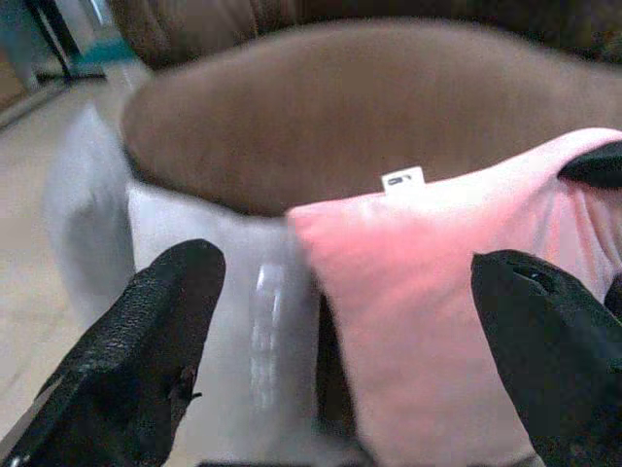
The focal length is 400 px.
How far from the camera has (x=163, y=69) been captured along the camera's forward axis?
64.8 cm

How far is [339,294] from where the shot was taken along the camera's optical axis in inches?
13.22

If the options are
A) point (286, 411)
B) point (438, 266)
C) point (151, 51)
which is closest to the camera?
point (438, 266)

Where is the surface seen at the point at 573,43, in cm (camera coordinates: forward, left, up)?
(53.8, -35.6, 26.3)

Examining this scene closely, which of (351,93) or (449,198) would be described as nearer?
(449,198)

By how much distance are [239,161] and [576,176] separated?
309 mm

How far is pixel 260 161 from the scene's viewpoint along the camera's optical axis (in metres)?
0.412

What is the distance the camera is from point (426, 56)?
50.9 cm

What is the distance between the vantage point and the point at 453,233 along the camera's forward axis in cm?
30.5

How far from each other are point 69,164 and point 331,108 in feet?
1.064

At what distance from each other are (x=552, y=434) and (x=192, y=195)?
425mm

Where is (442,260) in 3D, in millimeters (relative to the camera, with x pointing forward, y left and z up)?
(305, -99, -20)

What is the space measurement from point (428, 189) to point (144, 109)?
41.8 centimetres

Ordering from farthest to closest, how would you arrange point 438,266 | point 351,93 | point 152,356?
point 351,93 → point 438,266 → point 152,356

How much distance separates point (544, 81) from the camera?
0.450m

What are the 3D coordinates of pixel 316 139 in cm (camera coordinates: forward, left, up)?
(40.9, -0.2, 9.8)

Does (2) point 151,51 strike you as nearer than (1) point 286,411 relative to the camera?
No

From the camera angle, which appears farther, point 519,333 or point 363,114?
point 363,114

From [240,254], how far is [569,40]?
541 mm

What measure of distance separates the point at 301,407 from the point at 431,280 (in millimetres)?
186

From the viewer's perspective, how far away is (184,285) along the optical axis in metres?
0.075

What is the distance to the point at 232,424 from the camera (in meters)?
0.394

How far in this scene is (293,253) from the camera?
0.344m
